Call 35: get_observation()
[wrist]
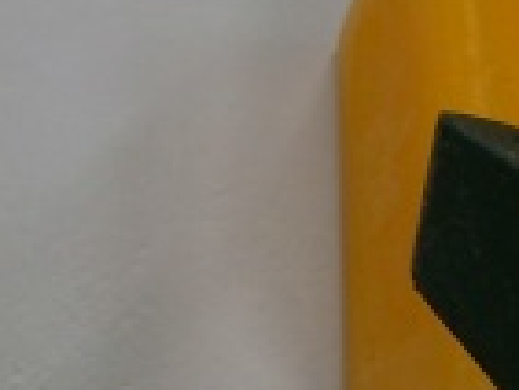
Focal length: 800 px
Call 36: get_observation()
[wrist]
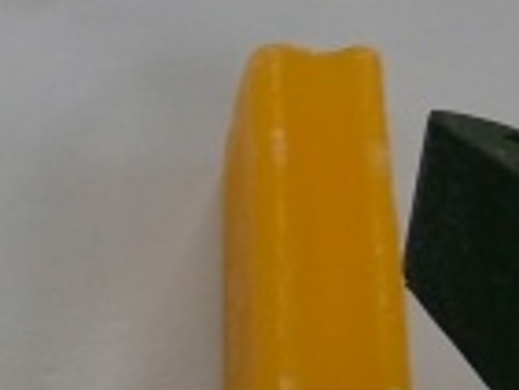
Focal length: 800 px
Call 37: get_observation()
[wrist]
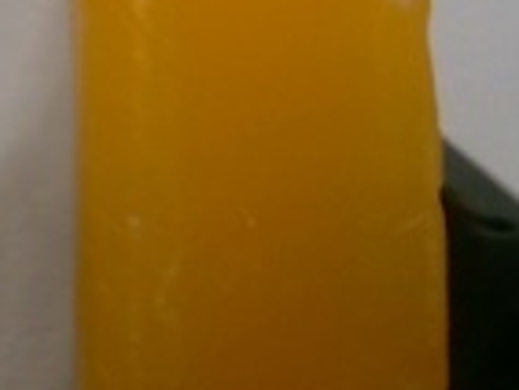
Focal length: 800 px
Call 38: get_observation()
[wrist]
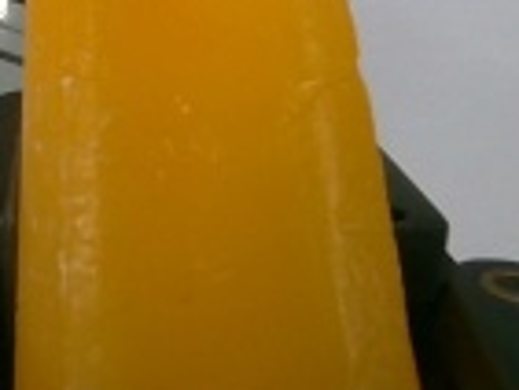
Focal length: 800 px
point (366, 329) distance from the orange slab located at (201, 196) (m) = 0.02
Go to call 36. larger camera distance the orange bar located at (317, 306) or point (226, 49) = point (226, 49)
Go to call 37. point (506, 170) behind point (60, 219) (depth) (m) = 0.02
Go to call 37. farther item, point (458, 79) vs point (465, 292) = point (458, 79)
